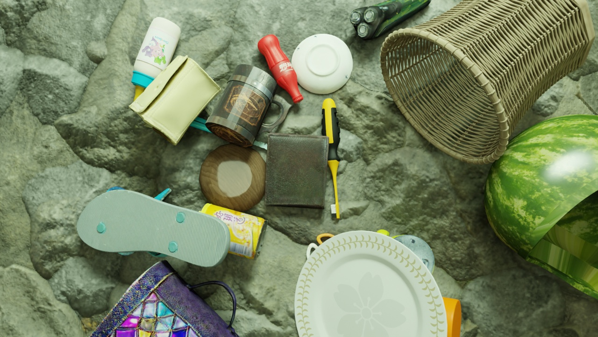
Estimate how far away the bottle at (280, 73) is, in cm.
71.0
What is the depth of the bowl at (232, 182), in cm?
70.1
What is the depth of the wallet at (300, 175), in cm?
68.9
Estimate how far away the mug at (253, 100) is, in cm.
68.6
